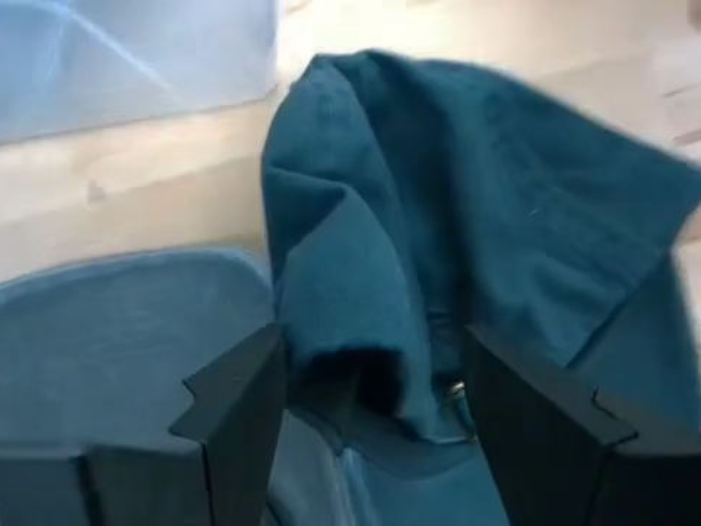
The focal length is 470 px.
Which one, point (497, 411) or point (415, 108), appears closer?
point (497, 411)

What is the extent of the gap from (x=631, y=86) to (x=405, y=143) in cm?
12.0

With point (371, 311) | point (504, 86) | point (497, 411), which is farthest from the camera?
point (504, 86)

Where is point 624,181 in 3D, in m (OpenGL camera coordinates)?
(0.116, 0.034, -0.203)

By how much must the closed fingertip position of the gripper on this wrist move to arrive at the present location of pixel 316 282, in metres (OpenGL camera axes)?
(-0.016, 0.015, -0.012)

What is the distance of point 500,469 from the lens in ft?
0.286

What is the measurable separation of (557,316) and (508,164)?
0.065 meters

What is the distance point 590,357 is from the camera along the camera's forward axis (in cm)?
20.2

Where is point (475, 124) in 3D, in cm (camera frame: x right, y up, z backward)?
(4.8, 5.3, -18.5)

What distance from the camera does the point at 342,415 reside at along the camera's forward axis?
0.445 feet

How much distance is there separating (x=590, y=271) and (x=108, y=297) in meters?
0.195

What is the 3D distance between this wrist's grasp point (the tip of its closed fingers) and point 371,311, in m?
0.013

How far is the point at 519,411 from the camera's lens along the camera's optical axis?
0.264ft

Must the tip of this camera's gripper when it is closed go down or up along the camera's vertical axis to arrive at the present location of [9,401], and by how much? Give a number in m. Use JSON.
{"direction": "down", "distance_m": 0.031}

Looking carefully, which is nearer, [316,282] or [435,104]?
[316,282]

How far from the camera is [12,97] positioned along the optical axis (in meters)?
0.189

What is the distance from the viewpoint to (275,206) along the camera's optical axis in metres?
0.136

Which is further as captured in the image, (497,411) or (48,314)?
(48,314)

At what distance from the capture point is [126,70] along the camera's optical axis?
0.639 feet

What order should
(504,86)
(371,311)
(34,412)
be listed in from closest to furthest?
(371,311)
(34,412)
(504,86)

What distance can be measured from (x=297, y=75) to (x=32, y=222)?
128 mm

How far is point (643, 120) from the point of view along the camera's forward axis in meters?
0.224

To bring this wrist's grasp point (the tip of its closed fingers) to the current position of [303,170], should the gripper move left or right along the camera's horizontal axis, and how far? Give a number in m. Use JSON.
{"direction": "left", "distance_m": 0.022}

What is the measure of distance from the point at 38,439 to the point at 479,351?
169 mm

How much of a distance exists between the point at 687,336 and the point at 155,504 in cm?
23.9

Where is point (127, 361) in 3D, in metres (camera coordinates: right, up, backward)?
(-0.088, -0.039, -0.182)

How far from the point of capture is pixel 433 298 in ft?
0.627
